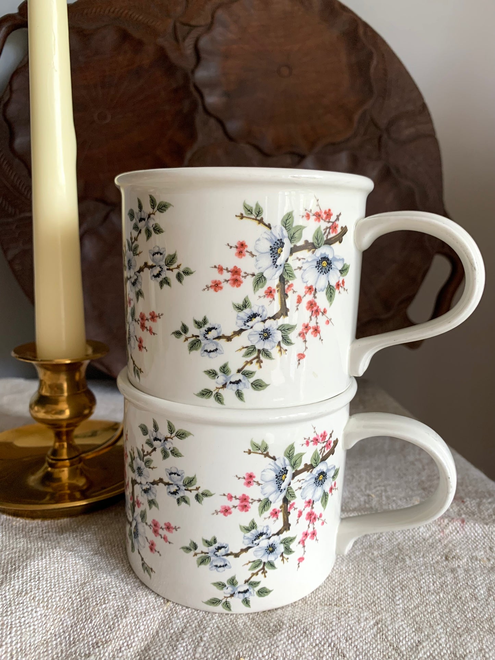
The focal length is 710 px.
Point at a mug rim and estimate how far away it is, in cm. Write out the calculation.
Location: (244, 177)
Opposite edges: (117, 175), (373, 183)
Apparent size = √((373 - 117)² + (183 - 175)²) = 256 px
Real size ≈ 7.9 cm
Distance from the camera = focal length · real size / apparent size = 710 · 7.9 / 256 = 21.9 cm
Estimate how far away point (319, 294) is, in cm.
23.4
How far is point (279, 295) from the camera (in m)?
0.23
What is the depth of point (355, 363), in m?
0.26
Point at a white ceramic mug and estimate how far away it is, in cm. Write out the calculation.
Location: (258, 284)
Opposite edges: (126, 289), (482, 273)
Apparent size = √((482 - 126)² + (289 - 273)²) = 356 px
Real size ≈ 11.6 cm
Distance from the camera = focal length · real size / apparent size = 710 · 11.6 / 356 = 23.1 cm
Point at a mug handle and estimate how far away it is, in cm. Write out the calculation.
Location: (436, 324)
Opposite edges: (361, 374), (444, 218)
Apparent size = √((444 - 361)² + (374 - 218)²) = 177 px
Real size ≈ 6.0 cm
Distance from the camera = focal length · real size / apparent size = 710 · 6.0 / 177 = 24.1 cm
